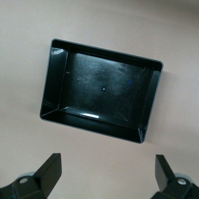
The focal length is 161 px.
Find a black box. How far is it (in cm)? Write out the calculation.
Location: (53, 83)
Edge pixels: (46, 78), (153, 103)
Size in the image = √((153 − 46)² + (103 − 78)²) = 110 px
Real size ≈ 31.9 cm
Distance from the camera = focal length × real size / size in the image = 161 × 31.9 / 110 = 46.7 cm
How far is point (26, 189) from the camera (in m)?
0.098
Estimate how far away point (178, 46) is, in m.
0.519
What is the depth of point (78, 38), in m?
0.541
